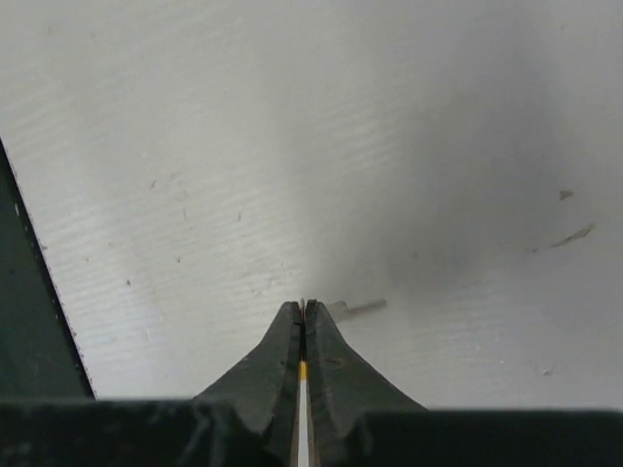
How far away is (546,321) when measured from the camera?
19.8 cm

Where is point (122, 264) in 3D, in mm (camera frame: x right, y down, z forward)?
(-89, 15, 235)

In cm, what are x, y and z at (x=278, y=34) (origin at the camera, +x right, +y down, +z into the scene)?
(-1.3, -7.8, 20.1)

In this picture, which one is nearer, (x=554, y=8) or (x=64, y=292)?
(x=554, y=8)

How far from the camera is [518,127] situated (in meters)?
0.188

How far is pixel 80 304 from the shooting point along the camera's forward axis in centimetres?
24.4

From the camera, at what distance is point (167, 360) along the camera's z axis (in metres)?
0.239

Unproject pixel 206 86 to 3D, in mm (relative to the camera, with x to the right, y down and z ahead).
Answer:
(-44, -61, 212)

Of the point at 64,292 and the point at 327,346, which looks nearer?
the point at 327,346

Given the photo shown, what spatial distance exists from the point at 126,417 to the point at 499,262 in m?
0.187

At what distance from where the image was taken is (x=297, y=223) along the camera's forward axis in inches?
8.39

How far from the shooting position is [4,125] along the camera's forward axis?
9.30 inches

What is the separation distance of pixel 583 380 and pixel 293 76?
16.8 cm

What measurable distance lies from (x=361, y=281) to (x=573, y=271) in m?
0.082

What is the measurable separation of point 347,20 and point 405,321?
0.122 m

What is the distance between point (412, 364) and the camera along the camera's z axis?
213 millimetres

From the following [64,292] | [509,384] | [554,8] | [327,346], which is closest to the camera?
[327,346]

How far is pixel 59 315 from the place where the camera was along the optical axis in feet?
0.821

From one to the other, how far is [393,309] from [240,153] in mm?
92

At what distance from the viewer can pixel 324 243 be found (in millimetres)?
212

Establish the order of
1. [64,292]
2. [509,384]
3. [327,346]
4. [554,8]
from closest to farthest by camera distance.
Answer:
[327,346], [554,8], [509,384], [64,292]

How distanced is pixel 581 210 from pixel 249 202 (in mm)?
130
